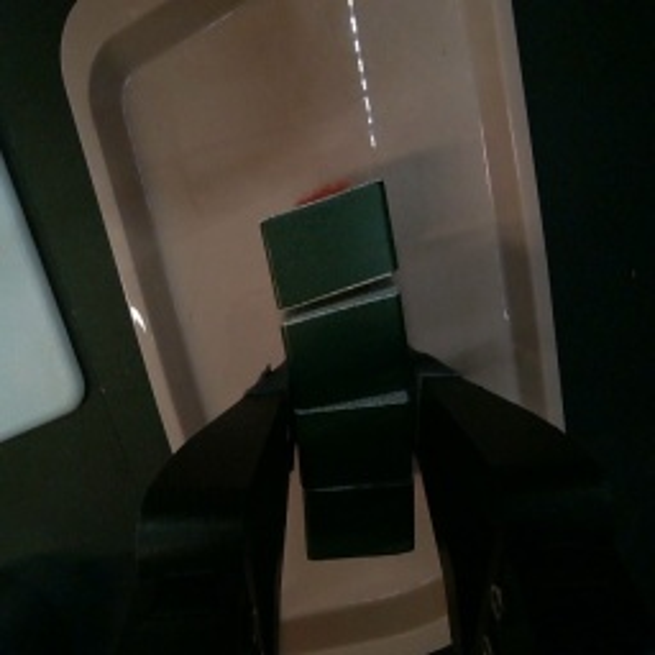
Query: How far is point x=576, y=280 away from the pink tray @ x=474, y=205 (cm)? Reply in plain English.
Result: The real-world distance between point x=576, y=280 and the pink tray @ x=474, y=205 is approximately 5.0 cm.
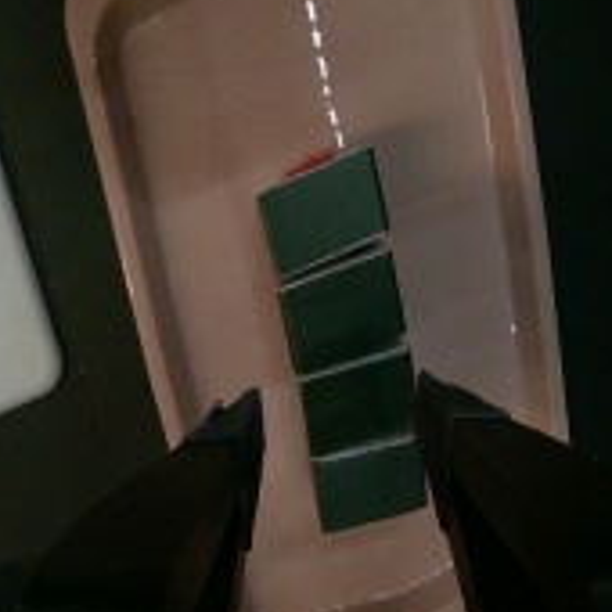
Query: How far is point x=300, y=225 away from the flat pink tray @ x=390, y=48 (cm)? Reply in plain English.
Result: The real-world distance between point x=300, y=225 and the flat pink tray @ x=390, y=48 is approximately 6.6 cm.
